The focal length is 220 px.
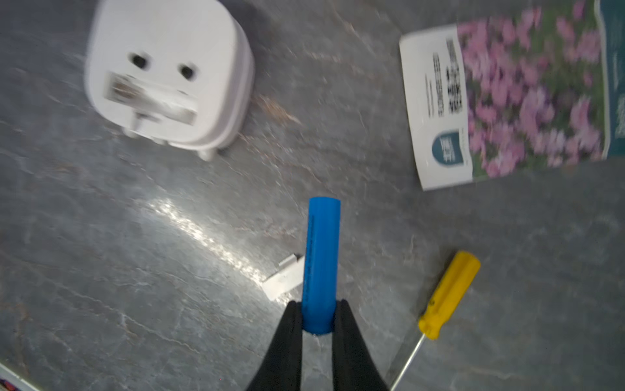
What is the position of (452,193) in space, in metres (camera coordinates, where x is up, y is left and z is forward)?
(-0.002, -0.111, 0.176)

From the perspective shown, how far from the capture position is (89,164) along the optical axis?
0.587 feet

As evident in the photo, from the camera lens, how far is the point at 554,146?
16.8 centimetres

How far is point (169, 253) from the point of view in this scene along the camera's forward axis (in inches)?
7.16

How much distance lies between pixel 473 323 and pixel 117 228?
1.005ft

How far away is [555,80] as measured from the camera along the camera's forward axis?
0.550ft

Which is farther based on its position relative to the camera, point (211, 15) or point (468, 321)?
point (468, 321)

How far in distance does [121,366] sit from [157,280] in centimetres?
7.8

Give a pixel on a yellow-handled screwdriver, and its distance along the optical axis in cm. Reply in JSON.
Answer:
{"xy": [450, 294], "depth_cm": 16.7}

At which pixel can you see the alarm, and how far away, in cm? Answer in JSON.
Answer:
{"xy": [170, 74], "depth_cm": 13.7}

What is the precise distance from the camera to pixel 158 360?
186 mm

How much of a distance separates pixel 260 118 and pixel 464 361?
255mm

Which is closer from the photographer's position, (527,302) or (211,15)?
(211,15)

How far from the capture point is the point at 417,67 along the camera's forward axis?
0.172m

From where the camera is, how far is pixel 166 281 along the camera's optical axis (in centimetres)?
18.3

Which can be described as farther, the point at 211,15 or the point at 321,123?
the point at 321,123

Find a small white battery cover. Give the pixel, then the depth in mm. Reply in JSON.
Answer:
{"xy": [284, 281], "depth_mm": 182}

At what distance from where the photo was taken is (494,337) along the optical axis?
185mm

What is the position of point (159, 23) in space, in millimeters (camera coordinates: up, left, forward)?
(96, 96, 136)

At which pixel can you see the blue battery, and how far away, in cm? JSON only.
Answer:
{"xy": [321, 261], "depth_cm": 8.8}

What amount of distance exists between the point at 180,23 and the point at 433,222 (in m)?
0.222
